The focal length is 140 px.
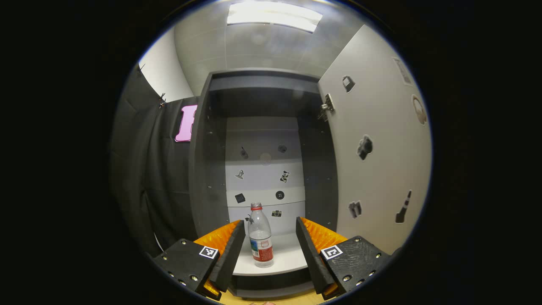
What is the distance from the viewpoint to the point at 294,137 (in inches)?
24.22

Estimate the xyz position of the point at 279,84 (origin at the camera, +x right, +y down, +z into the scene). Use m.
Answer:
(0.030, -0.232, 0.344)

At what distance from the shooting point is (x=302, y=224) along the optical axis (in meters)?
0.135

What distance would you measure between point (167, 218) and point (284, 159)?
0.857 m

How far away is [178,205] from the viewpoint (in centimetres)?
63.5

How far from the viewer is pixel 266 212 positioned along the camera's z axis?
540 mm

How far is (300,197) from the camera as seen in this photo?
1.849ft

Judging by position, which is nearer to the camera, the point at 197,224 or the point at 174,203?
the point at 197,224

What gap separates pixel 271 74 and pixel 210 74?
19.0 centimetres

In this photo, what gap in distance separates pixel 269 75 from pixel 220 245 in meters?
0.447

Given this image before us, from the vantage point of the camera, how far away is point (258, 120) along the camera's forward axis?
61.0 cm

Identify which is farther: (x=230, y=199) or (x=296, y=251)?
(x=230, y=199)

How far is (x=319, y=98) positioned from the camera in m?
0.392

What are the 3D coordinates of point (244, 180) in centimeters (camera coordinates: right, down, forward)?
(-10.4, 12.5, 55.8)

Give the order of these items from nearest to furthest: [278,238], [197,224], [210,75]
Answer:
[197,224], [210,75], [278,238]

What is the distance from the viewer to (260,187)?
0.561m

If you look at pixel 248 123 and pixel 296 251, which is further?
pixel 248 123

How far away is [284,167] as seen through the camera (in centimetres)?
58.9

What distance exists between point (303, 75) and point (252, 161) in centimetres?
43.2

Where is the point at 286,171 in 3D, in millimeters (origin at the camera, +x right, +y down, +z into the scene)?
(75, 83, 587)

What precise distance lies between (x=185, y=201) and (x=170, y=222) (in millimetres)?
235

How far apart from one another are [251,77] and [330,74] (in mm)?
228

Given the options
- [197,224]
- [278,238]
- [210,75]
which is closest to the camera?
[197,224]
